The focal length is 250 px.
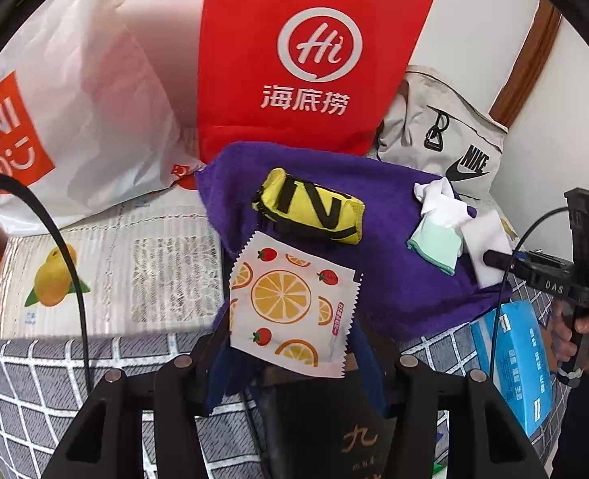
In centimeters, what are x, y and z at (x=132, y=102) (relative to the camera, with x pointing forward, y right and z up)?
(14.2, -12.7, 11.0)

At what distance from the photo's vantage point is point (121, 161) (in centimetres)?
16.3

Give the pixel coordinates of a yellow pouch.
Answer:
(311, 209)

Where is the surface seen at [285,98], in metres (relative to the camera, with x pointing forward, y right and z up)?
(0.229, -0.009, 0.147)

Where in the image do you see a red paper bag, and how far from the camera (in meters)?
(299, 71), 0.205 meters

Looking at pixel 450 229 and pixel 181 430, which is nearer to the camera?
pixel 181 430

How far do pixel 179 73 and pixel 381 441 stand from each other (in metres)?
0.40

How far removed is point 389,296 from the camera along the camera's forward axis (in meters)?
0.21

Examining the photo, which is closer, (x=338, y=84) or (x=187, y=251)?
(x=187, y=251)

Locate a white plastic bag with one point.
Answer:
(77, 104)

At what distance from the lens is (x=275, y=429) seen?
0.302 ft

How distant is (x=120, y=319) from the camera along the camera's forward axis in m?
0.15

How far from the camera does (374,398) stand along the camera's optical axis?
71 millimetres

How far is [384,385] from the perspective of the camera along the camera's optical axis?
0.07 m

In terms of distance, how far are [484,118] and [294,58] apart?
0.36 metres

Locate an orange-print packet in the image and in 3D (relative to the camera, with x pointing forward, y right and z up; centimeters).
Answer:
[287,305], at (10.3, -0.3, -2.8)

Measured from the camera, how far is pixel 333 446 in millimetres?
87

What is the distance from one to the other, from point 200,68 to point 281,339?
23.5 cm

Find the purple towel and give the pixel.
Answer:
(388, 277)

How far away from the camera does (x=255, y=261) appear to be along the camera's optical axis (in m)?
0.12

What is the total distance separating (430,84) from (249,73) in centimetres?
25.9

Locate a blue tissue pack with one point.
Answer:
(521, 358)

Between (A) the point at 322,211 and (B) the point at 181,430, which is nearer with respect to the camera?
(B) the point at 181,430
